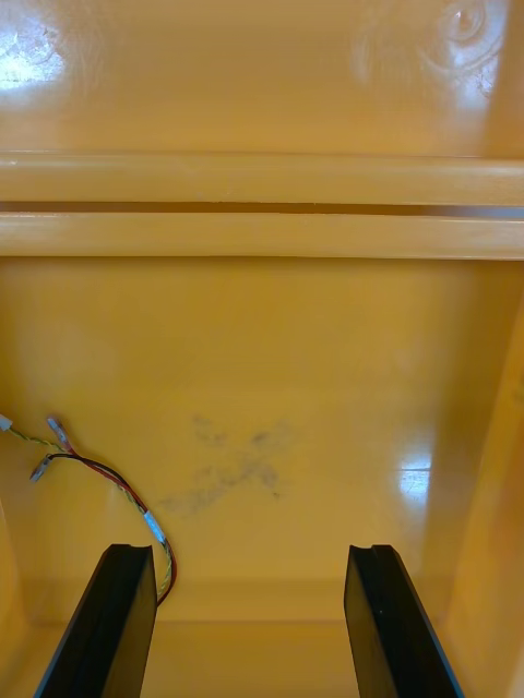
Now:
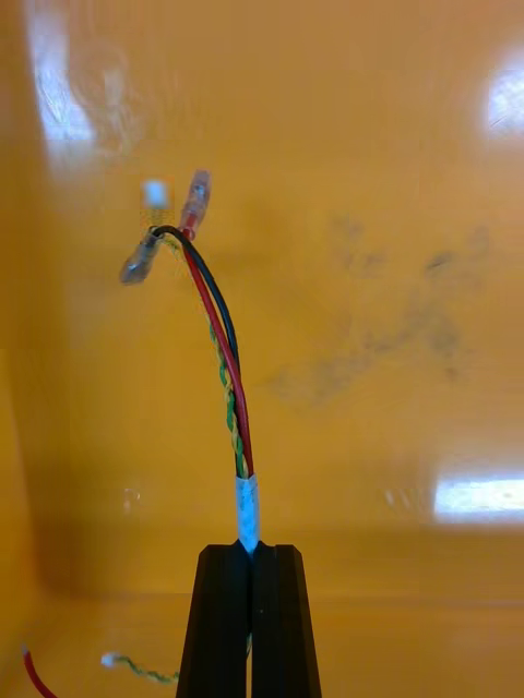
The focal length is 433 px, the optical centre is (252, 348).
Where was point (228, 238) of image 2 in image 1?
[130, 428]
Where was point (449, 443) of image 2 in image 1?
[280, 532]
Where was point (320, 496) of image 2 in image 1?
[203, 564]
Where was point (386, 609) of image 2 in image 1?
[253, 628]
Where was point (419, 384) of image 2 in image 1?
[257, 501]
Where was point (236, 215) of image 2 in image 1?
[133, 416]
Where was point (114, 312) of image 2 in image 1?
[63, 467]
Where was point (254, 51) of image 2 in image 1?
[136, 334]
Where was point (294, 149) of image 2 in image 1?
[165, 382]
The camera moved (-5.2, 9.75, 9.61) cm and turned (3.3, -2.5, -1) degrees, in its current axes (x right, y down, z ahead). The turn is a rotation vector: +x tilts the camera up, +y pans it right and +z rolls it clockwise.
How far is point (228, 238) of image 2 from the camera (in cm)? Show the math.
Same point in image 1: (130, 428)
Lens distortion: small
With the camera's turn undone = (130, 428) rotated by (-3.3, 2.5, 1) degrees = (147, 451)
Parallax in y = 451 - 238 = 213 px
Pixels from centre = 451 - 348 = 103 px
Depth = (focal length × move down - pixels from centre × move ahead) / parallax = (433 × 9.75 - 103 × 9.61) / 213 = (4221.75 - 989.83) / 213 = 3231.92 / 213 = 15.2 cm
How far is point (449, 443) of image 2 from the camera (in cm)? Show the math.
Same point in image 1: (280, 532)
Lens distortion: small
With the camera's turn undone = (280, 532) rotated by (-3.3, 2.5, 1) degrees = (297, 564)
Parallax in x = 297 - 449 = -152 px
Pixels from centre = 297 - 252 = 45 px
Depth = (focal length × move right - pixels from centre × move ahead) / parallax = (433 × (-5.2) - 45 × 9.61) / (-152) = (-2251.6 - 432.45) / (-152) = -2684.05 / (-152) = 17.7 cm
